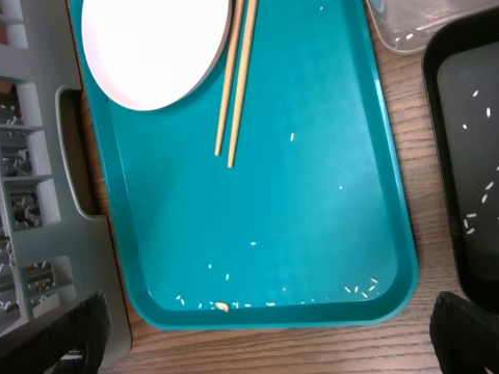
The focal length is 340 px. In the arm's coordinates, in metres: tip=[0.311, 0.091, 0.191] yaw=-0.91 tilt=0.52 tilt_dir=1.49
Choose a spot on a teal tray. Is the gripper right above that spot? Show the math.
Teal tray: pixel (263, 234)
Where the gripper would land: (364, 210)
Error right in the picture ≈ -0.090 m
Error up in the picture ≈ -0.028 m
Picture right, in the arm's axes = (cos(yaw), sin(yaw)) = (cos(-0.91), sin(-0.91)) = (0.614, -0.790)
Picture up, in the arm's axes = (-sin(yaw), cos(yaw)) = (0.790, 0.614)
Move = error right · picture right + error up · picture up = -0.090 · (0.614, -0.790) + (-0.028) · (0.790, 0.614) = (-0.077, 0.054) m
Goal = tip + move = (0.311, 0.091) + (-0.077, 0.054) = (0.234, 0.145) m
Distance to move = √((-0.077)² + 0.054²) = 0.094 m
Lined up (within 0.02 m)? 0.094 ≥ 0.02, so no
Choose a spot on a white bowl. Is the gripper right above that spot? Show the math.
White bowl: pixel (154, 41)
Where the gripper would land: (364, 210)
Error right in the picture ≈ -0.215 m
Error up in the picture ≈ 0.162 m
Picture right, in the arm's axes = (cos(yaw), sin(yaw)) = (cos(-0.91), sin(-0.91)) = (0.614, -0.790)
Picture up, in the arm's axes = (-sin(yaw), cos(yaw)) = (0.790, 0.614)
Move = error right · picture right + error up · picture up = -0.215 · (0.614, -0.790) + 0.162 · (0.790, 0.614) = (-0.004, 0.269) m
Goal = tip + move = (0.311, 0.091) + (-0.004, 0.269) = (0.307, 0.360) m
Distance to move = √((-0.004)² + 0.269²) = 0.269 m
Lined up (within 0.02 m)? 0.269 ≥ 0.02, so no
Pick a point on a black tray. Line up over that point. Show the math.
Black tray: pixel (490, 50)
Where the gripper would land: (364, 210)
Error right in the picture ≈ 0.082 m
Error up in the picture ≈ 0.117 m
Picture right, in the arm's axes = (cos(yaw), sin(yaw)) = (cos(-0.91), sin(-0.91)) = (0.614, -0.790)
Picture up, in the arm's axes = (-sin(yaw), cos(yaw)) = (0.790, 0.614)
Move = error right · picture right + error up · picture up = 0.082 · (0.614, -0.790) + 0.117 · (0.790, 0.614) = (0.143, 0.007) m
Goal = tip + move = (0.311, 0.091) + (0.143, 0.007) = (0.454, 0.098) m
Distance to move = √(0.143² + 0.007²) = 0.143 m
Lined up before moving (within 0.02 m)? 0.143 ≥ 0.02, so no
